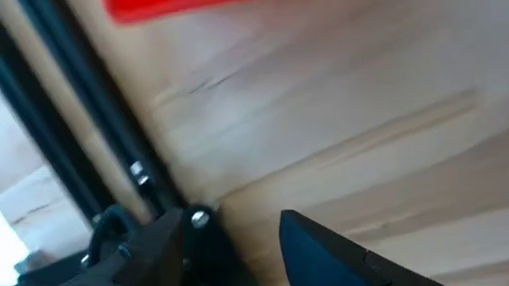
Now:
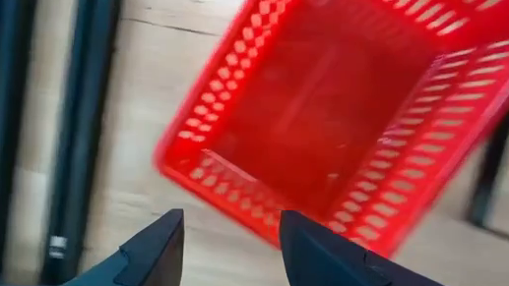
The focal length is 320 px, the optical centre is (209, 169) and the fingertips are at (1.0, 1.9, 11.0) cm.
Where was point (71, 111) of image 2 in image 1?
[67, 65]
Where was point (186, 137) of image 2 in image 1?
out of view
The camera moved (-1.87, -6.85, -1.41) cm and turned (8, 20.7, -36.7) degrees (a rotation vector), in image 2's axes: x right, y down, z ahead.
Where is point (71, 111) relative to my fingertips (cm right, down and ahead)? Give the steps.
Same point in image 1: (67, 65)
Lens distortion: small
With the camera's turn undone = (67, 65) rotated by (-8, -20.7, 36.7) degrees = (20, -17)
Disparity in y = -17 - 111 = -128 px
Pixels from centre = -17 - 169 = -186 px
Depth = (focal length × move down - pixels from centre × move ahead) / disparity = (320 × (-6.85) - (-186) × (-1.41)) / (-128) = (-2192 - 262.26) / (-128) = -2454.26 / (-128) = 19.2 cm
Right of the camera = (x - centre x) × depth / focal length = (71 - 209) × 19.2 / 320 = -8.3 cm
Down from the camera = (y - centre y) × depth / focal length = (111 - 169) × 19.2 / 320 = -3.5 cm
From the fingertips = (right, down, depth) - fingertips = (-8.3, -3.5, 19.2) - (1.0, 1.9, 11.0) = (-9.3, -5.4, 8.2) cm
Would closing now pinch that exact spot? no
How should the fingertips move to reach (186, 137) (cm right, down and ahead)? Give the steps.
Same point in image 1: out of view, so can't triangulate
Depth ≈ 15.9 cm
Right of the camera = (x - centre x) × depth / focal length = (186 - 209) × 15.9 / 320 = -1.1 cm
Down from the camera = (y - centre y) × depth / focal length = (137 - 169) × 15.9 / 320 = -1.6 cm
From the fingertips = (right, down, depth) - fingertips = (-1.1, -1.6, 15.9) - (1.0, 1.9, 11.0) = (-2.1, -3.5, 4.9) cm
Would closing now pinch that exact spot? no
